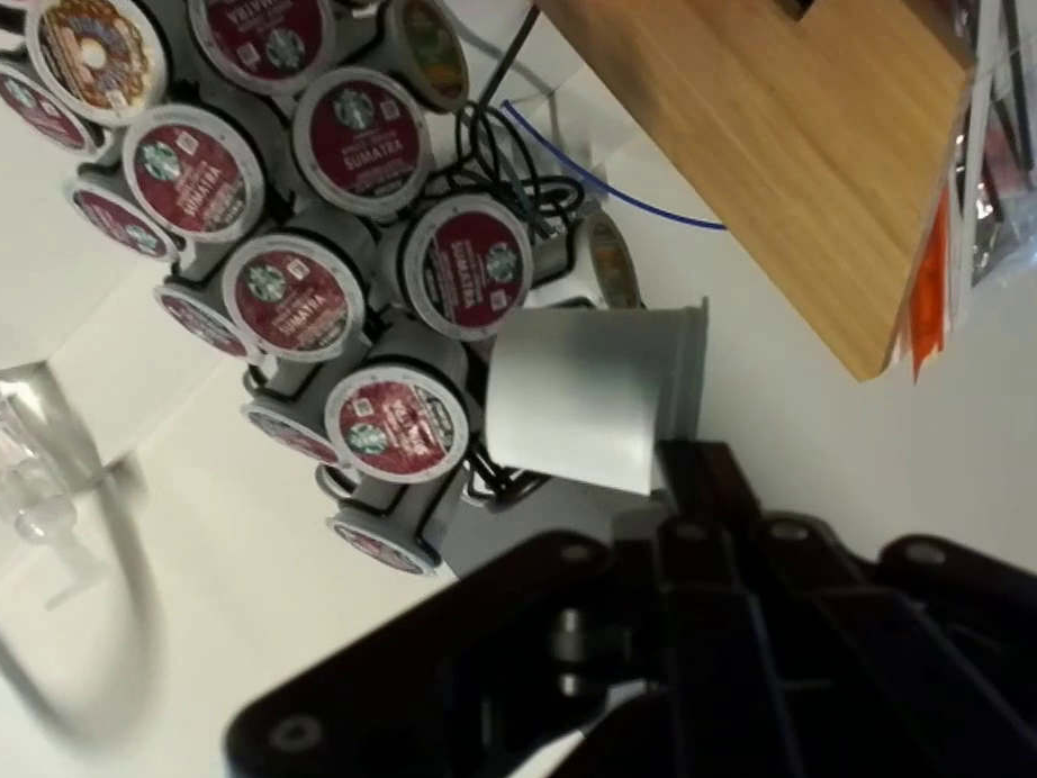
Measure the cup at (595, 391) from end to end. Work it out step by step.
True size ≈ 4.6 cm
Endpoints: (489, 382), (699, 400)
Size in the image = √((699 − 489)² + (400 − 382)²) = 211 px
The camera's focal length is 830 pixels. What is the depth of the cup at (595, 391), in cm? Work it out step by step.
Depth = focal length × true size / size in the image = 830 × 4.6 / 211 = 18.1 cm
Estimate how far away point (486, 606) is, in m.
0.106
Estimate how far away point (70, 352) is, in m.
0.667
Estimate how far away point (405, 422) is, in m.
0.286
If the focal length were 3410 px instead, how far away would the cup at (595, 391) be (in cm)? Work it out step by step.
Depth = focal length × true size / size in the image = 3410 × 4.6 / 211 = 74.3 cm
